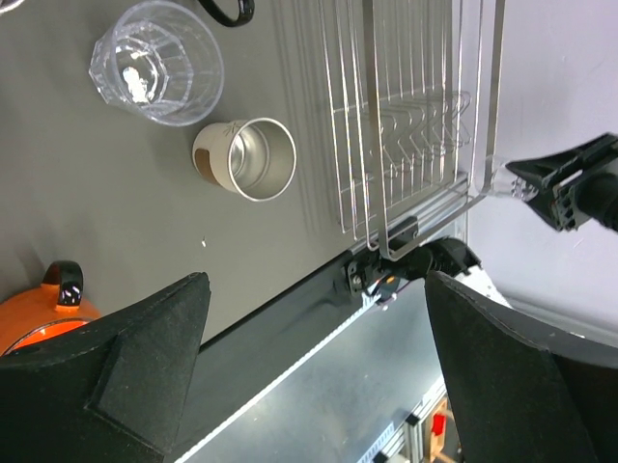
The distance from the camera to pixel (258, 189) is 15.2 inches.
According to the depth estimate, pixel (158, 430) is 4.0 inches from the camera.
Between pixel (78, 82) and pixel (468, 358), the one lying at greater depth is pixel (78, 82).
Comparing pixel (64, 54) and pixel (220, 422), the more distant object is pixel (220, 422).
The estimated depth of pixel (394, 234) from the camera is 26.4 inches.
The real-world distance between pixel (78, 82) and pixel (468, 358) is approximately 13.7 inches.
